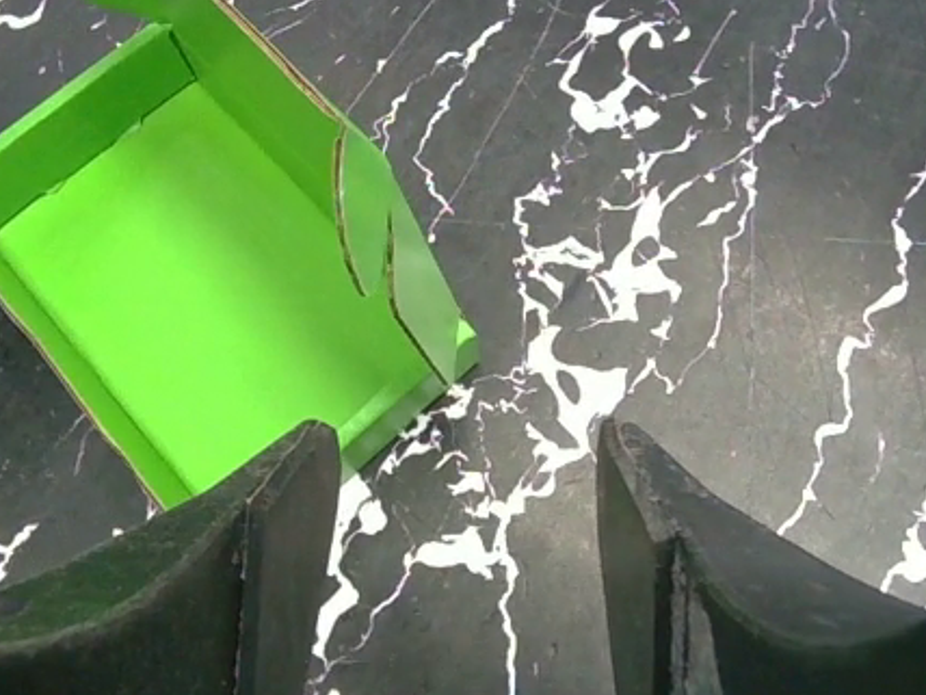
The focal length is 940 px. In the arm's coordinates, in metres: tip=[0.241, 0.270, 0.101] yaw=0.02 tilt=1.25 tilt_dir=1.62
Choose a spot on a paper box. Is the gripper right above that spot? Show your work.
Paper box: at (180, 224)
Where the gripper would land: (502, 532)
Gap right in the picture ≈ -0.088 m
Gap up in the picture ≈ 0.087 m
Picture right, in the arm's axes = (cos(yaw), sin(yaw)) = (cos(0.02), sin(0.02)) = (1.000, 0.020)
Picture up, in the arm's axes = (-sin(yaw), cos(yaw)) = (-0.020, 1.000)
Move = gap right · picture right + gap up · picture up = -0.088 · (1.000, 0.020) + 0.087 · (-0.020, 1.000) = (-0.090, 0.085) m
Target = tip + move = (0.241, 0.270) + (-0.090, 0.085) = (0.151, 0.355) m
Length of the move = √((-0.090)² + 0.085²) = 0.124 m
Lined up (within 0.02 m)? 0.124 ≥ 0.02, so no
